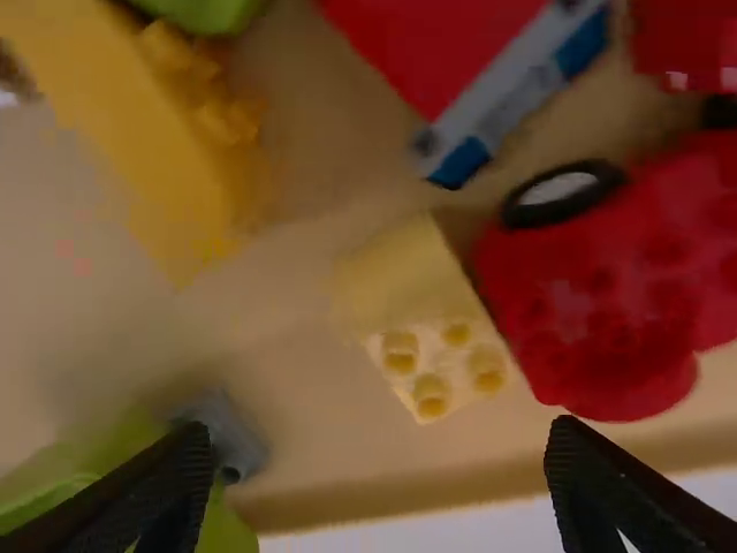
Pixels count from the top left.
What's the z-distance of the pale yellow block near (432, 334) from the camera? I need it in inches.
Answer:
4.6 inches
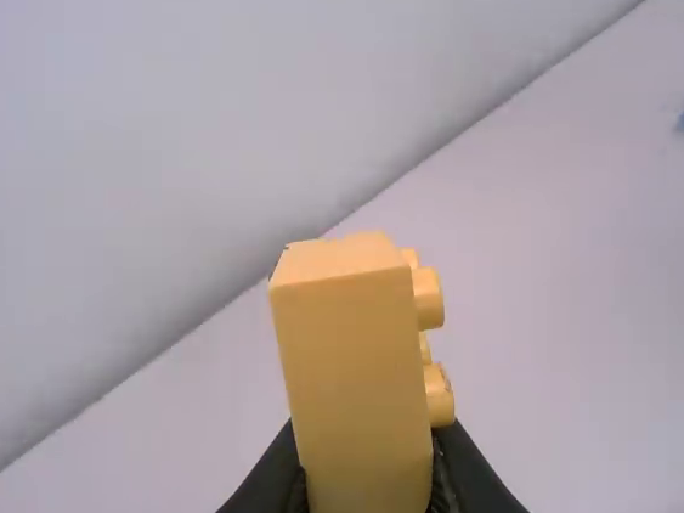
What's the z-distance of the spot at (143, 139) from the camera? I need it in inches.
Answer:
14.6 inches
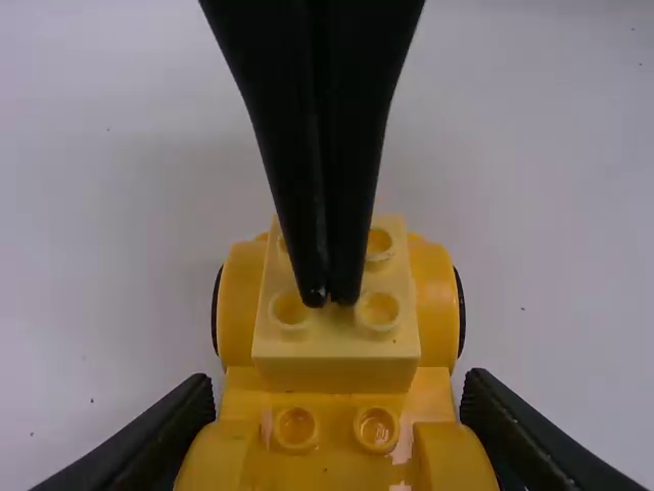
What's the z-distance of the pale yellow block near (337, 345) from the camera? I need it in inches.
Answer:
2.8 inches
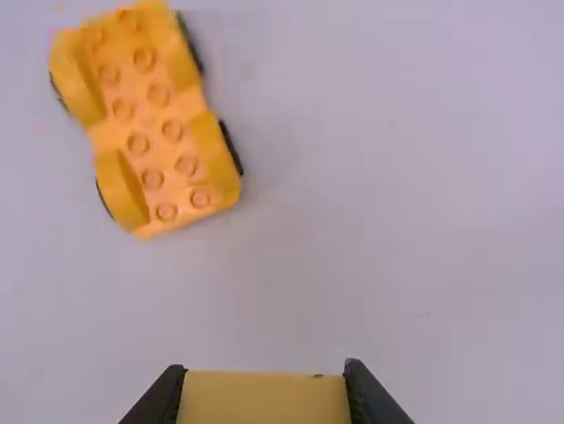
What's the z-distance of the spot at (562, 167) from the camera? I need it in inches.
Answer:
8.6 inches
